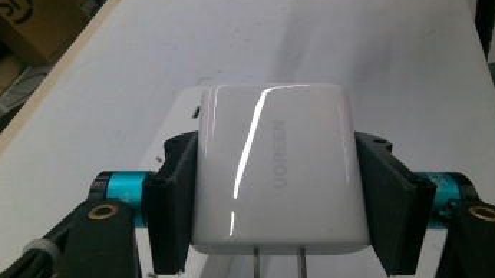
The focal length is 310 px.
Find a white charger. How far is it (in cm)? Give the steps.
Position in the image: (279, 207)
Edges: (195, 197), (362, 197)
Size in pixels = 362 - 195 = 167 px
Actual size ≈ 4.9 cm
Depth = focal length * actual size / size in pixels = 310 * 4.9 / 167 = 9.1 cm
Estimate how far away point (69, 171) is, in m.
0.315
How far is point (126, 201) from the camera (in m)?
0.080
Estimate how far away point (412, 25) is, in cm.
27.2
